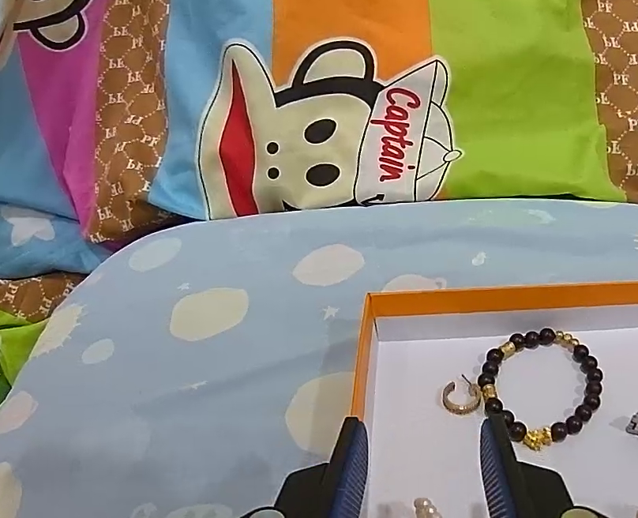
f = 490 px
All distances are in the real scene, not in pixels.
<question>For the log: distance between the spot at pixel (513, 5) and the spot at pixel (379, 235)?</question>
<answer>Approximately 24.0 centimetres.</answer>
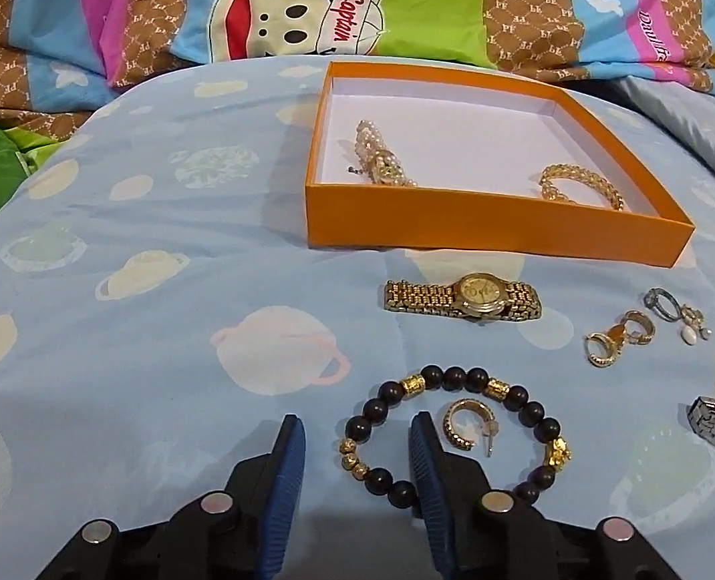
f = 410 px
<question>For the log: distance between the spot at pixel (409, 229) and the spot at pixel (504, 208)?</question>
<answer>Approximately 4.2 centimetres.</answer>
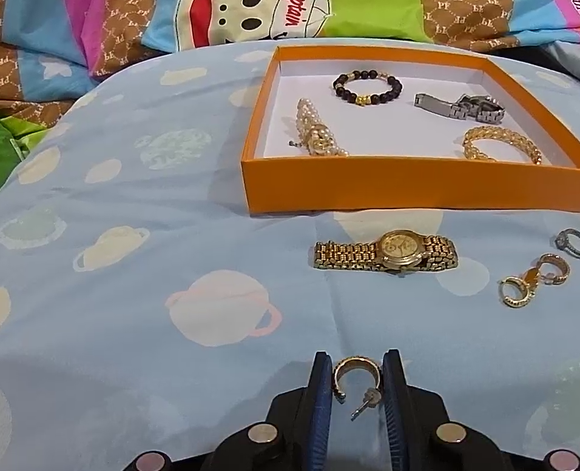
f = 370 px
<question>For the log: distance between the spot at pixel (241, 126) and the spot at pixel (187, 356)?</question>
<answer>Approximately 17.6 centimetres.</answer>
